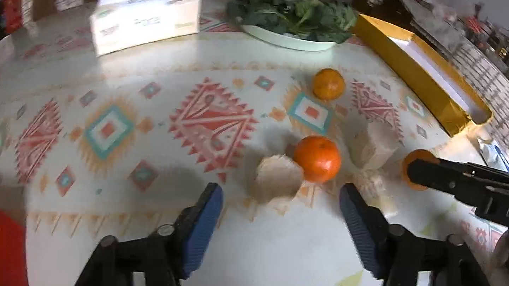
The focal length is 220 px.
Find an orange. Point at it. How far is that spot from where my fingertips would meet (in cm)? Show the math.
Where the fingertips would meet: pixel (280, 186), depth ≈ 13.1 cm
Orange: pixel (317, 153), depth ≈ 13.8 cm
Ahead = object depth - fingertip depth = 13.8 - 13.1 = 0.7 cm
Right of the fingertips ≈ 2.3 cm
Down from the fingertips ≈ -1.9 cm
Total distance = √(ahead² + right² + down²) = √(0.7² + 2.3² + (-1.9)²) = 3.1 cm
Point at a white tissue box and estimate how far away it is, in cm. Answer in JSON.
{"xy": [118, 26], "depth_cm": 17.1}
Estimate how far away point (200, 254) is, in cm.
7.5
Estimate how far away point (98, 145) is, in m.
0.122
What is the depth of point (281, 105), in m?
0.198
